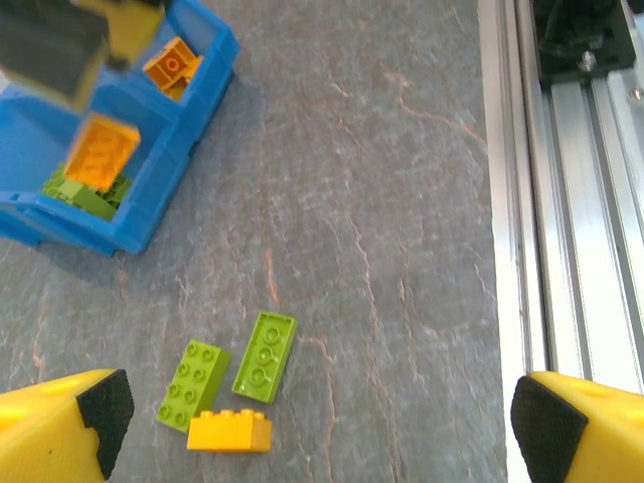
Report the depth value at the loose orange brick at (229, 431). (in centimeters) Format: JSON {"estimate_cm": 26.0}
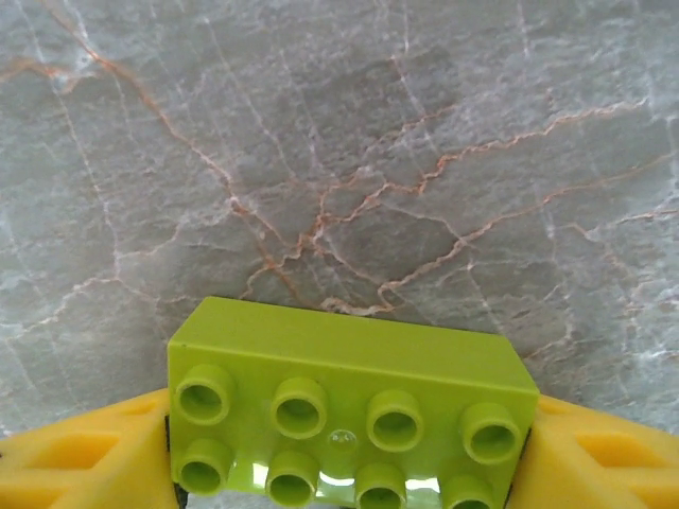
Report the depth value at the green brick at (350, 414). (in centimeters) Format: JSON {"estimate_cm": 7.2}
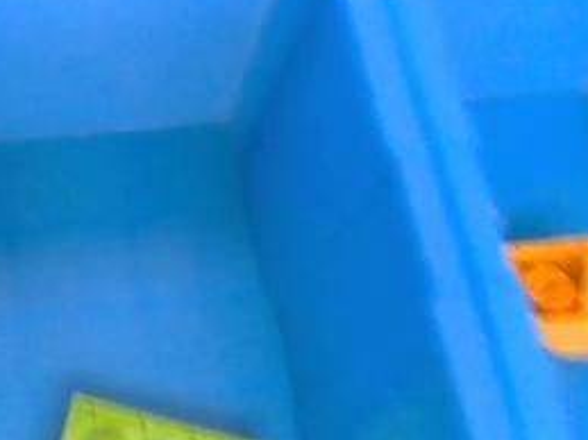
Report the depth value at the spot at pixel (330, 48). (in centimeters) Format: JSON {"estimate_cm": 24.1}
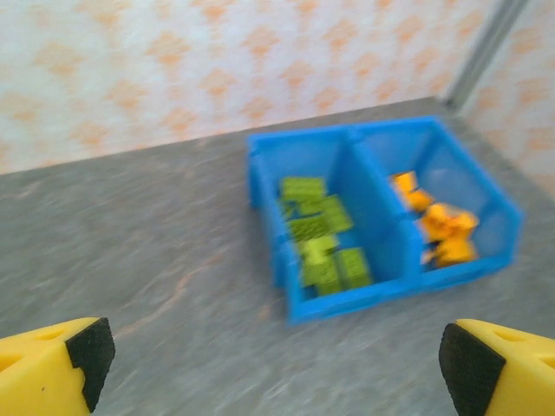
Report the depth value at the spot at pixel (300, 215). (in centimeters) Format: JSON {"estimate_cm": 51.4}
